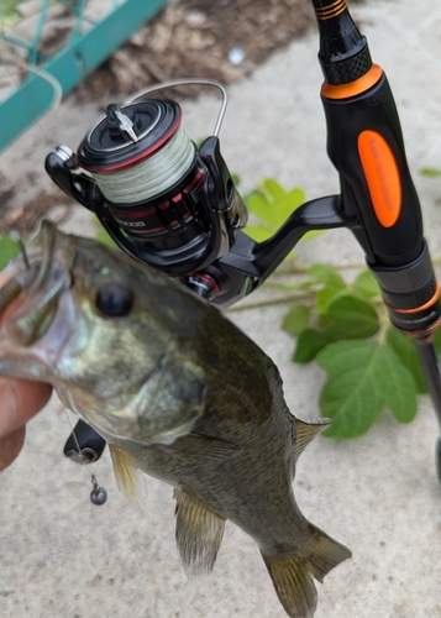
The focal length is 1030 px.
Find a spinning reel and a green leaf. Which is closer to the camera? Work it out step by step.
Spinning reel: pixel (159, 188), depth ≈ 45.6 cm
Green leaf: pixel (363, 387), depth ≈ 61.1 cm
Depths: 45.6 < 61.1
Closer to the camera: spinning reel
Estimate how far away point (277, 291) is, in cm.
75.6
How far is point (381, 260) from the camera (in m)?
0.494
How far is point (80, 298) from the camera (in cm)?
36.5
